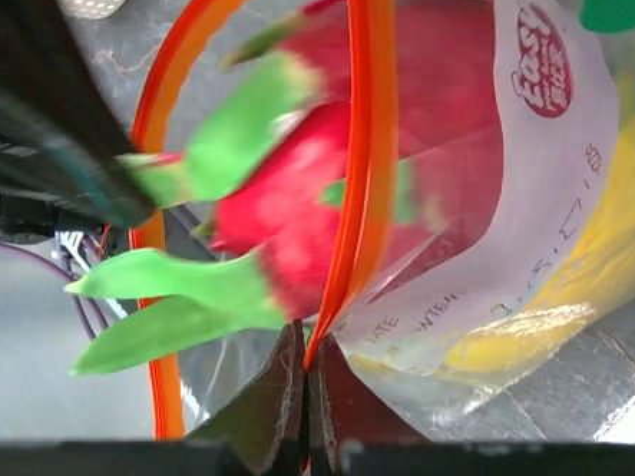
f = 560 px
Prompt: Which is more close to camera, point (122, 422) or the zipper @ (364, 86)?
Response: The zipper @ (364, 86)

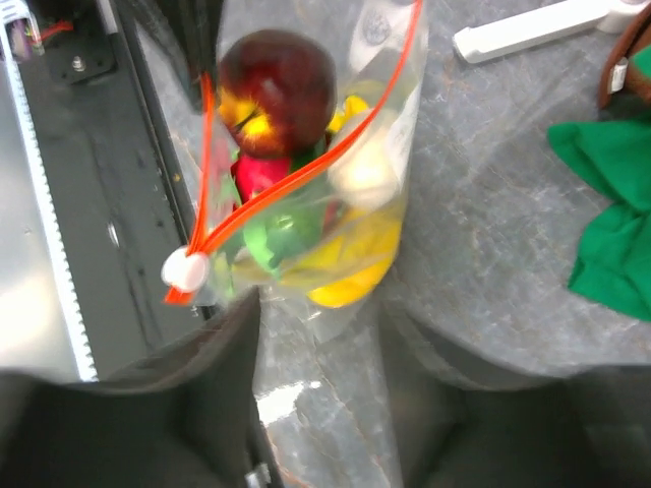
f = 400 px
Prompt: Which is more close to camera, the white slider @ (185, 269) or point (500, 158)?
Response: The white slider @ (185, 269)

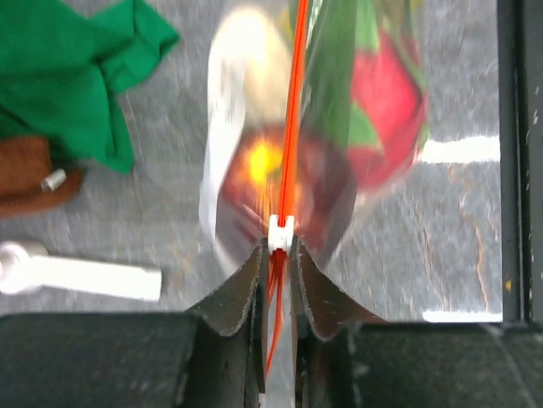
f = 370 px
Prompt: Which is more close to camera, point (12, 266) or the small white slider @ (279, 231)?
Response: The small white slider @ (279, 231)

